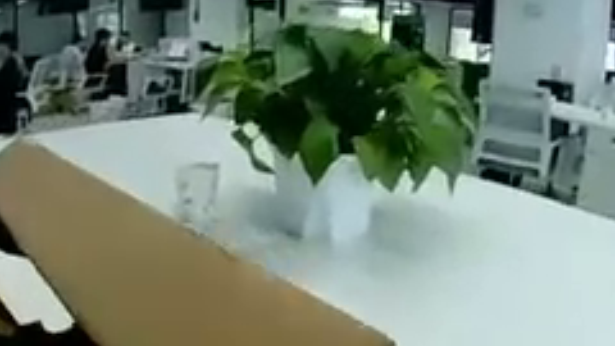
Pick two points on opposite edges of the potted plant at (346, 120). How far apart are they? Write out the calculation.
Real size ≈ 24.6 cm
Endpoints: (282, 28), (393, 188)
Size in pixels = √((393 − 282)² + (188 − 28)²) = 195 px
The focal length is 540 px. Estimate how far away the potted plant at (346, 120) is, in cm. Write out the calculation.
Distance from the camera = focal length × real size ÷ size in pixels = 540 × 24.6 ÷ 195 = 68.1 cm
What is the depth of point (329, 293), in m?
0.608
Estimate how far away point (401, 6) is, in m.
5.623
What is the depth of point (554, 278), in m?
0.654
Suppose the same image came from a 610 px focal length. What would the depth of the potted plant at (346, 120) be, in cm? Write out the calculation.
Distance from the camera = focal length × real size ÷ size in pixels = 610 × 24.6 ÷ 195 = 77.0 cm
